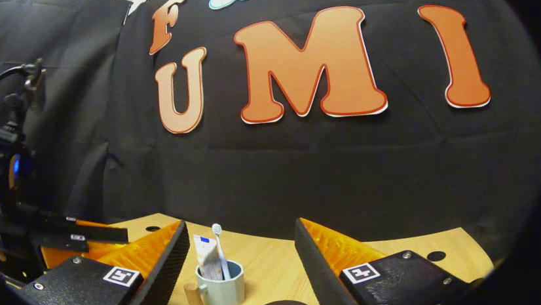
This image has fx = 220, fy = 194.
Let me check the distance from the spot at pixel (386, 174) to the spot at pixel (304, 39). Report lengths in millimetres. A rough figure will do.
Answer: 402 mm
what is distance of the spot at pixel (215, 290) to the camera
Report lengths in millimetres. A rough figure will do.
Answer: 271 mm
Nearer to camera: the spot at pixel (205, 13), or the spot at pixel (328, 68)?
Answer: the spot at pixel (328, 68)
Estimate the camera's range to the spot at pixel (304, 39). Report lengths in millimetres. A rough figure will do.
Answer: 431 mm
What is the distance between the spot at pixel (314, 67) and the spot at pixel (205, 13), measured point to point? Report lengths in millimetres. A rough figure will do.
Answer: 467 mm
